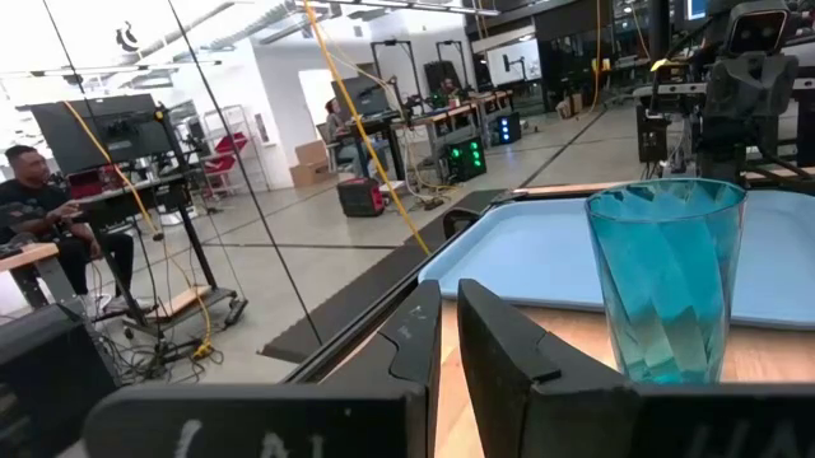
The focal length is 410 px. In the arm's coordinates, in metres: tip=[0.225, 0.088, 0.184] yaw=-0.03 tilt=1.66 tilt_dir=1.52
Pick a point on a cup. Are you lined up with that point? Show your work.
Cup: pixel (662, 280)
Going straight down, the gripper lands: below the image
Error right in the image ≈ 0.116 m
Error up in the image ≈ 0.108 m
Image right, in the arm's axes = (cos(yaw), sin(yaw)) = (cos(-0.03), sin(-0.03)) = (1.000, -0.030)
Image up, in the arm's axes = (-sin(yaw), cos(yaw)) = (0.030, 1.000)
Move = error right * image right + error up * image up = 0.116 * (1.000, -0.030) + 0.108 * (0.030, 1.000) = (0.119, 0.105) m
New position = tip + move = (0.225, 0.088) + (0.119, 0.105) = (0.344, 0.193) m
Distance to move = sqrt(0.119^2 + 0.105^2) = 0.159 m
Lined up (within 0.02 m)? 0.159 >= 0.02, so no
